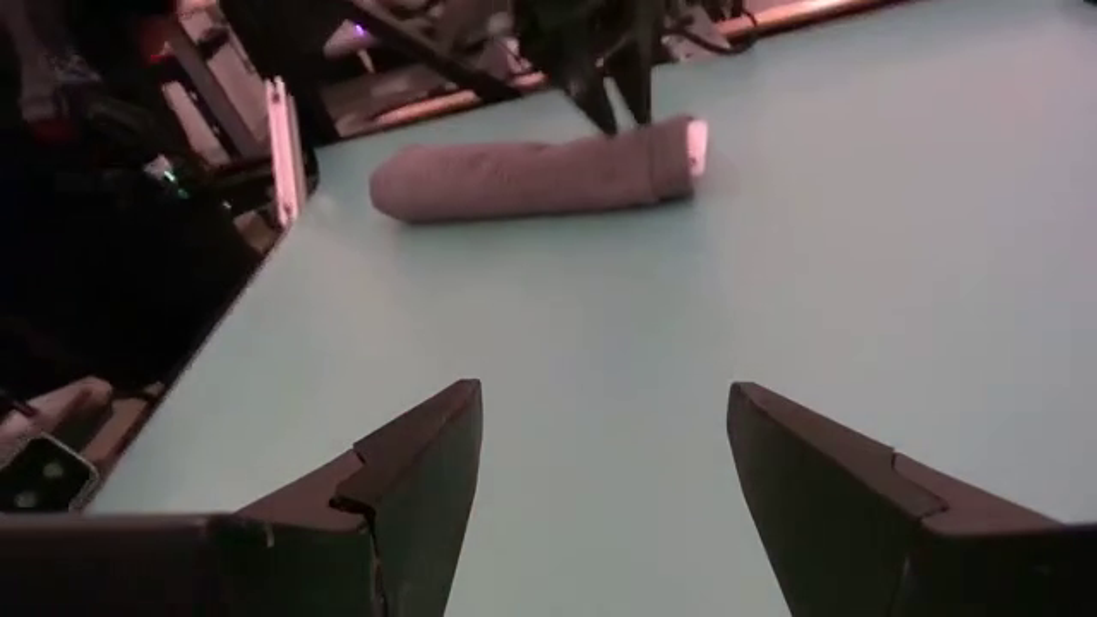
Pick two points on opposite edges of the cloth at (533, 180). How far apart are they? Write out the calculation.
Actual span ≈ 5.2 cm
Edges: (529, 142), (537, 213)
Span in pixels = √((537 − 529)² + (213 − 142)²) = 71 px
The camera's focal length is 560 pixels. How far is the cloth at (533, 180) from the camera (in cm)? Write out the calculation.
Depth = focal length × actual span ÷ span in pixels = 560 × 5.2 ÷ 71 = 41.0 cm
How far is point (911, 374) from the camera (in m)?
0.240
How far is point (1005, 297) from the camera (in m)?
0.256
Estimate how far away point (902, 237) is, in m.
0.313
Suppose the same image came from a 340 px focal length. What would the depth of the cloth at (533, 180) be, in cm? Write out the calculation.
Depth = focal length × actual span ÷ span in pixels = 340 × 5.2 ÷ 71 = 24.9 cm
